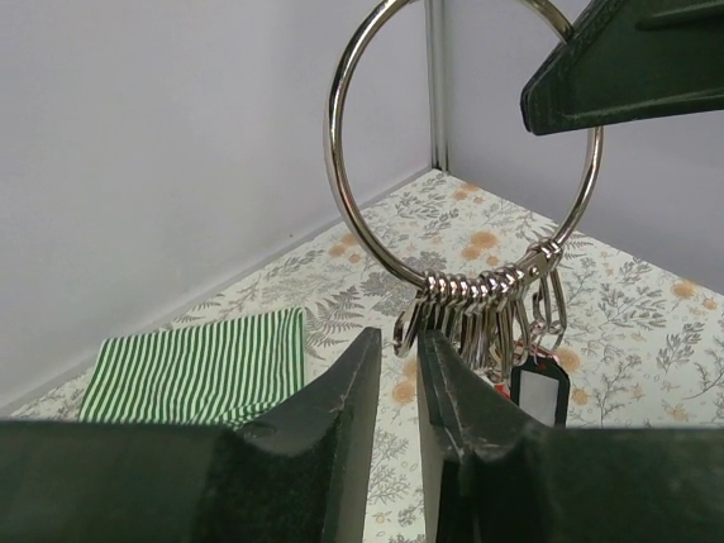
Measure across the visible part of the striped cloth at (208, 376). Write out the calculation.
Real size: about 27.5 cm
Edges: (84, 398), (302, 361)
Size in pixels = sqrt((302 - 84)^2 + (398 - 361)^2) = 221 px
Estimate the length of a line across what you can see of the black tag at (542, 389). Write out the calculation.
Real size: about 2.1 cm
Edges: (510, 386), (568, 392)
Size in pixels = sqrt((568 - 510)^2 + (392 - 386)^2) = 58 px
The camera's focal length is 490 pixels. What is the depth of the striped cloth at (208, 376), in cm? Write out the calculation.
Depth = focal length * real size / size in pixels = 490 * 27.5 / 221 = 61.0 cm
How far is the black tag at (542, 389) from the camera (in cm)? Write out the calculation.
Depth = focal length * real size / size in pixels = 490 * 2.1 / 58 = 17.7 cm
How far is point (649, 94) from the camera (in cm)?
13.2
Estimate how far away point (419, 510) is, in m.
0.50
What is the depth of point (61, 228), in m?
0.60
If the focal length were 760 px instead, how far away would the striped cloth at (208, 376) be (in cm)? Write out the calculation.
Depth = focal length * real size / size in pixels = 760 * 27.5 / 221 = 94.6 cm
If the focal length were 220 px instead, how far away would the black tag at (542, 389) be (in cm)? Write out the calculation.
Depth = focal length * real size / size in pixels = 220 * 2.1 / 58 = 8.0 cm
